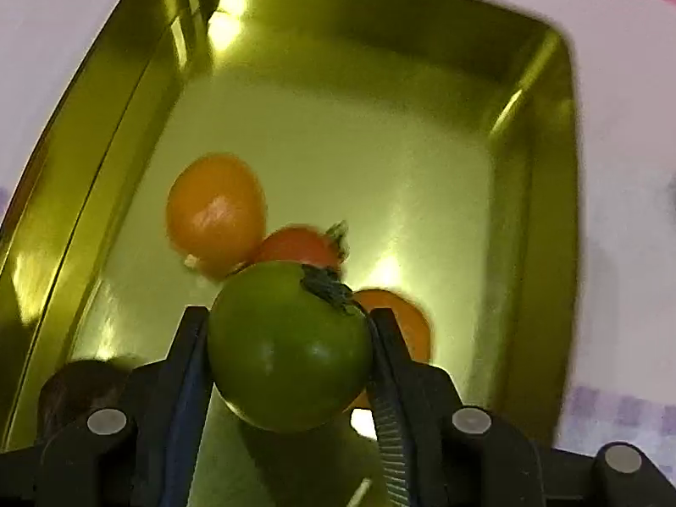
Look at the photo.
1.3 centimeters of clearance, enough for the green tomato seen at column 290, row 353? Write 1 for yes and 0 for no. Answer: 0
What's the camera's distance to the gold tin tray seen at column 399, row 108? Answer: Around 22.3 centimeters.
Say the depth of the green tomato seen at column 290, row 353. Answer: Around 9.7 centimeters.
